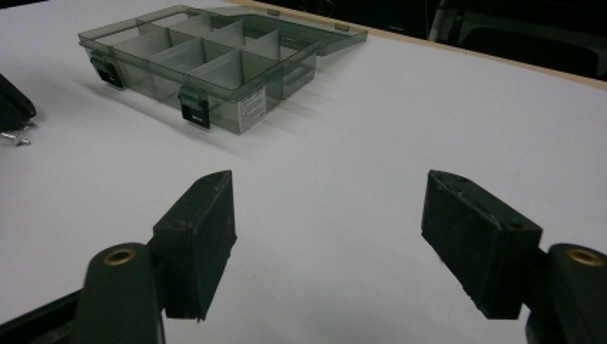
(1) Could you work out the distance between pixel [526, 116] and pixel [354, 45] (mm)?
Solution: 220
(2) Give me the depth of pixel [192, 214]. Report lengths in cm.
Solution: 7.1
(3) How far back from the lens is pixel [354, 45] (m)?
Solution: 0.414
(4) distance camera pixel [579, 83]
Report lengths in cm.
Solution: 35.5
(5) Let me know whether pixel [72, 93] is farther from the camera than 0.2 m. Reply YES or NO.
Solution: YES
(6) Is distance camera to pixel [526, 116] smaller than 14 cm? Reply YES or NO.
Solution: NO
